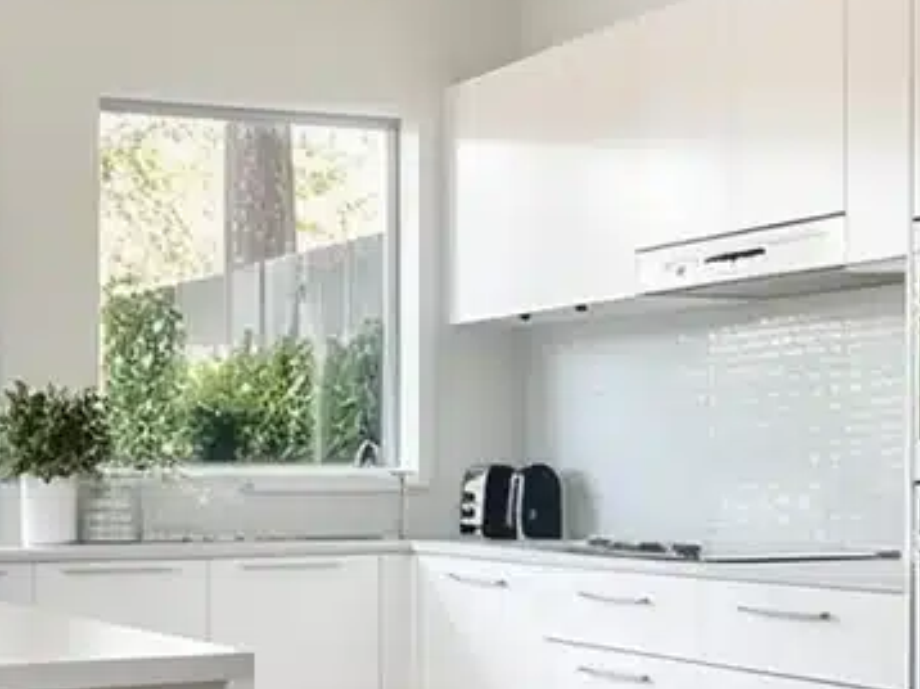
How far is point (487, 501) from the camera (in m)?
6.38
